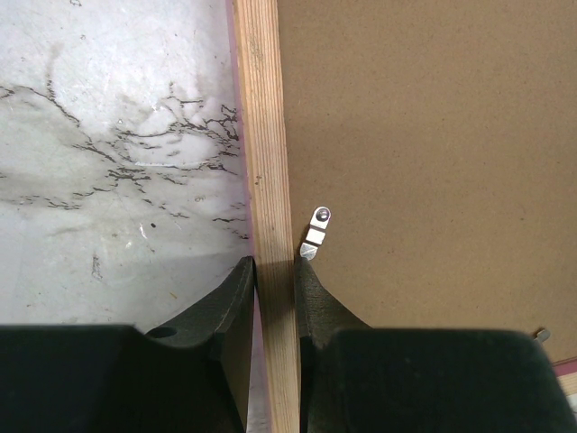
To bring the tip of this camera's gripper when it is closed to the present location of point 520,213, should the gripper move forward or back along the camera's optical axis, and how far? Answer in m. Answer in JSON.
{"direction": "forward", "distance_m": 0.028}

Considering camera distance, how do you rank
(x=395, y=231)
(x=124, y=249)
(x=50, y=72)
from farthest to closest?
(x=395, y=231) > (x=124, y=249) > (x=50, y=72)

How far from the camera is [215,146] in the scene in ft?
0.47

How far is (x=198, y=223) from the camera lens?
0.15m

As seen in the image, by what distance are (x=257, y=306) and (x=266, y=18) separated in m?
0.10

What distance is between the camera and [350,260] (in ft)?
0.53

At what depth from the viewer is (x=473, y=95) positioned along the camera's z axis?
15.6cm

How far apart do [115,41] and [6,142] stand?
0.05 m

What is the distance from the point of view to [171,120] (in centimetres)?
13.6

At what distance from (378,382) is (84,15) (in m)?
0.15

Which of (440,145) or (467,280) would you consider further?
(467,280)

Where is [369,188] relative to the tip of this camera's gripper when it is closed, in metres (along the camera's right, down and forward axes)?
(0.041, -0.033, 0.006)

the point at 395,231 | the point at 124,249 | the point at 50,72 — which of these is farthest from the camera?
the point at 395,231

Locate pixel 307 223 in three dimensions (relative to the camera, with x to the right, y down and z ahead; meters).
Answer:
(0.007, 0.001, 0.153)

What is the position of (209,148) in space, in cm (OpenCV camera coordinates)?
(-3.3, -2.9, 14.2)

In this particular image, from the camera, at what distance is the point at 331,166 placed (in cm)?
14.9

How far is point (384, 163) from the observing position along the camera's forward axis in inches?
6.08

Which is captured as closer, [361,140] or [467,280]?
[361,140]

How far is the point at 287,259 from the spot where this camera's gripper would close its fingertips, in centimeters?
0.7

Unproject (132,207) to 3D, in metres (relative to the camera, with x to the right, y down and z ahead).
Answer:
(-0.063, -0.006, 0.140)

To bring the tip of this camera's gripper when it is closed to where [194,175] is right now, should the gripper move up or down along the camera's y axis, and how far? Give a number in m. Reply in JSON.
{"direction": "up", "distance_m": 0.037}

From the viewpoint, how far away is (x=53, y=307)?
141mm

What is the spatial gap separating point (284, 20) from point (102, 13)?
6.5cm

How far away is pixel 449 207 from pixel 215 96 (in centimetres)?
11.6

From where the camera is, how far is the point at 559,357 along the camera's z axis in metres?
0.21

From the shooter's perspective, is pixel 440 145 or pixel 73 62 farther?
pixel 440 145

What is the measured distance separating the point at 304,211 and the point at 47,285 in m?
0.11
